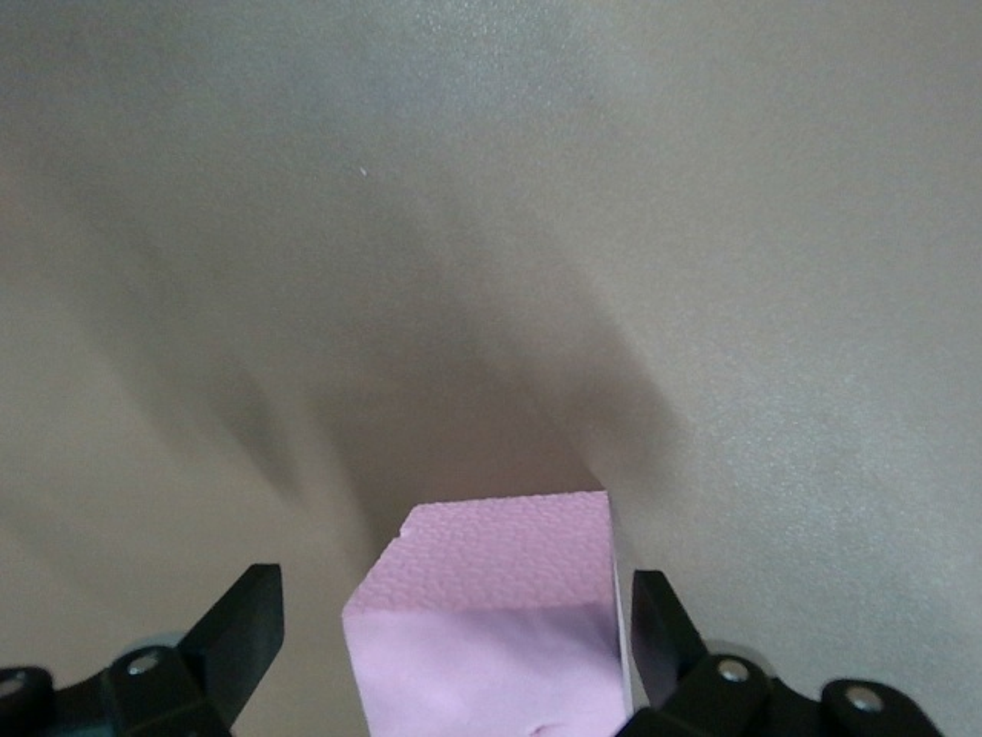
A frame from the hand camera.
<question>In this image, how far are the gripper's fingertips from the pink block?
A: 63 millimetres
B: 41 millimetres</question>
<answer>B</answer>
